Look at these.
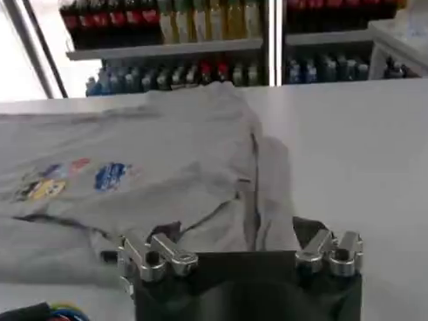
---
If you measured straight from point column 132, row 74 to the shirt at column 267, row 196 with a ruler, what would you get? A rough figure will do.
around 51 inches
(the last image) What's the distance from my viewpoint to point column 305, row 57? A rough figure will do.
around 55 inches
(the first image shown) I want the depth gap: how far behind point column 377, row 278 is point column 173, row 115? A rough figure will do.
around 11 inches
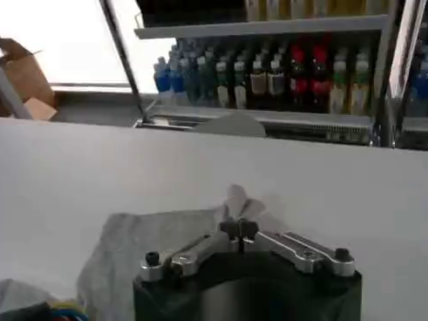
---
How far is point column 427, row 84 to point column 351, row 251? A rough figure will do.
around 36 inches
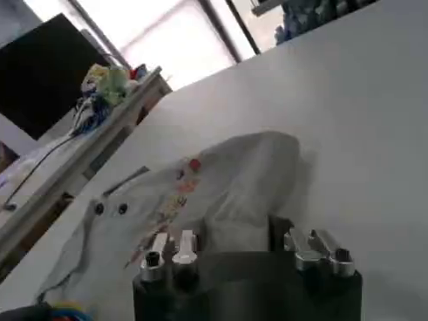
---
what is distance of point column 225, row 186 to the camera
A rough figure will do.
around 11 inches
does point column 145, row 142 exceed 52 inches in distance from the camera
no
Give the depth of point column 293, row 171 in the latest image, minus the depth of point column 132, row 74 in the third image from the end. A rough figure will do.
-47 inches
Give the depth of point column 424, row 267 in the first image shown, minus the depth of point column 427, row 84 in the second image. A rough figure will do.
-25 inches
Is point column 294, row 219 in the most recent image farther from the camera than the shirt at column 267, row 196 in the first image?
no
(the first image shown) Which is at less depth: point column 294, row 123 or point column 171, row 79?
point column 294, row 123
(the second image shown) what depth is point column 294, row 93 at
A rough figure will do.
around 41 inches
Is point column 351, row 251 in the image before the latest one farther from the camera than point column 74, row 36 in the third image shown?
no
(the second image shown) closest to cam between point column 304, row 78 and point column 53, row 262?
point column 53, row 262
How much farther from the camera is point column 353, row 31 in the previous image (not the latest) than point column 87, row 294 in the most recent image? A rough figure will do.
28 inches
